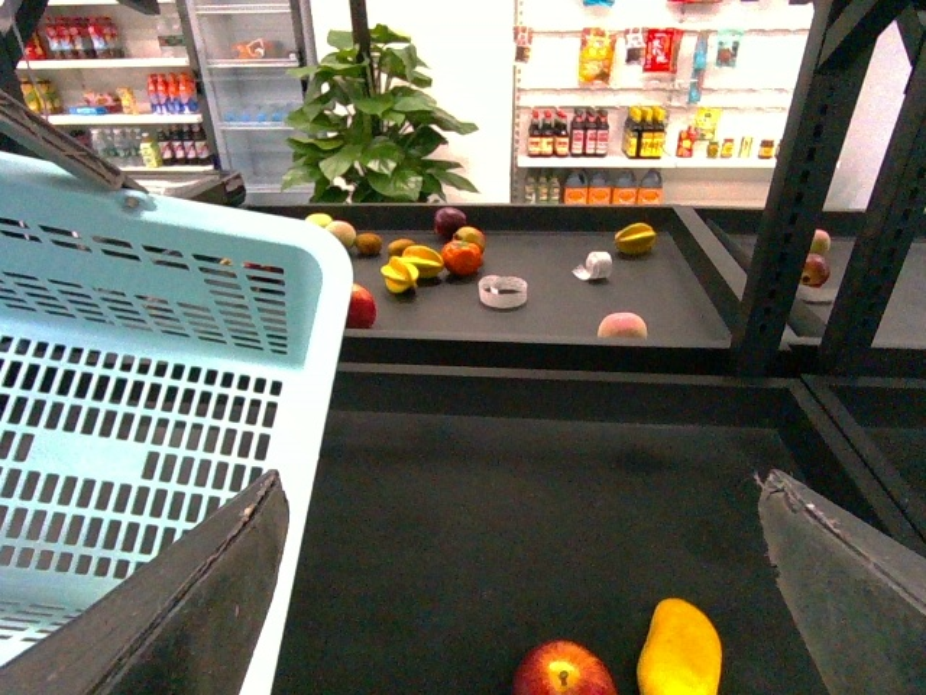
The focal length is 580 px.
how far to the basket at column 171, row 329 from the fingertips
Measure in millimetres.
Looks like 397 mm.
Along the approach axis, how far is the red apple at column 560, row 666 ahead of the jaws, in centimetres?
The red apple at column 560, row 666: 18.8 cm.
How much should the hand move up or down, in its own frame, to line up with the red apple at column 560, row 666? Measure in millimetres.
Move 364 mm down.
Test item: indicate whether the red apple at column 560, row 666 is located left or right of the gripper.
From what I can see, right.
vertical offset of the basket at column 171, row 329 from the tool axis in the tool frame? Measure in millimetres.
Shift 127 mm down.
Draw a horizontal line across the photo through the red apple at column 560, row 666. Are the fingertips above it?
Yes.
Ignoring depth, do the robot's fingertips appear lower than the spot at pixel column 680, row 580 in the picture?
No.
